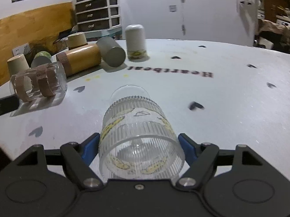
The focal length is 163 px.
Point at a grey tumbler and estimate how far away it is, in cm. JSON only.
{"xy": [112, 51], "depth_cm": 43.1}
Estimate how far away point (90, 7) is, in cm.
116.2
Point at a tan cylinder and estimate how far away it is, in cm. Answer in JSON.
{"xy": [81, 59], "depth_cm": 42.8}
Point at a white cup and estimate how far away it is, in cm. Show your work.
Pixel: (135, 41)
Edges: (125, 43), (145, 41)
Span in pixels = √((145 - 125)² + (43 - 41)²) = 20 px
Physical span ≈ 6.1 cm
Depth = focal length · physical span / span in pixels = 163 · 6.1 / 20 = 49.7 cm
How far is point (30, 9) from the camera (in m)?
1.006
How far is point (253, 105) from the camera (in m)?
0.245
